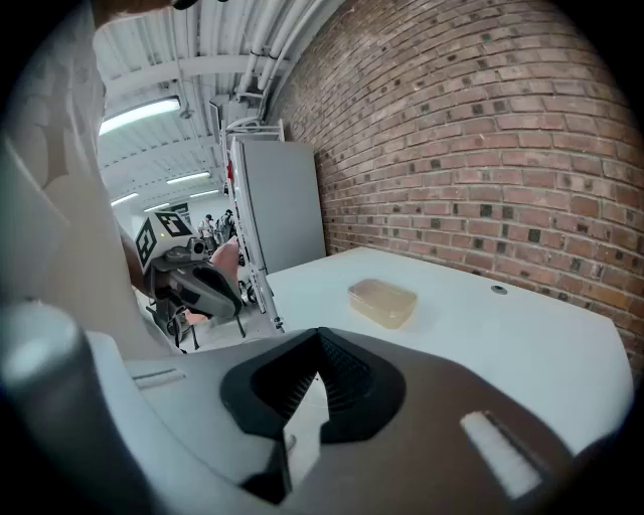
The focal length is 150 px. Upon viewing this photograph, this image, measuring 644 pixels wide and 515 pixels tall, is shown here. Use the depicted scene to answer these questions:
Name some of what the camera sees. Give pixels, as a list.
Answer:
- lit strip light (151, 110)

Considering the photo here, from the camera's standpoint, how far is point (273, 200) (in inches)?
36.23

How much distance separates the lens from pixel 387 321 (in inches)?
11.73

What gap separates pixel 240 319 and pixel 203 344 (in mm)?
456

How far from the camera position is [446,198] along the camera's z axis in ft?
1.509

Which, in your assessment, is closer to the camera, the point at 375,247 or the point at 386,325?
the point at 386,325

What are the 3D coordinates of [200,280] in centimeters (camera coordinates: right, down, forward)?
(-18.6, 3.8, 19.5)

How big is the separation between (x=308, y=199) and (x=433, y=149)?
81.4 centimetres

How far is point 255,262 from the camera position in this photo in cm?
92.8

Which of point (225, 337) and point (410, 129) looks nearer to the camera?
point (410, 129)

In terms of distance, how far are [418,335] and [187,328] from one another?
206.9 cm

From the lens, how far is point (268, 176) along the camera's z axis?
0.873 metres

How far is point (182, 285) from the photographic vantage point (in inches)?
5.86

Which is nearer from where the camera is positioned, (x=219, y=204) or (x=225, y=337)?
(x=225, y=337)

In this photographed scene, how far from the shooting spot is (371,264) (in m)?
0.653

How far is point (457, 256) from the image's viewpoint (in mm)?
476

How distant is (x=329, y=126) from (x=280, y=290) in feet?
3.567

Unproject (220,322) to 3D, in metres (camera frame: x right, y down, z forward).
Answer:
(-1.107, 0.728, 1.397)
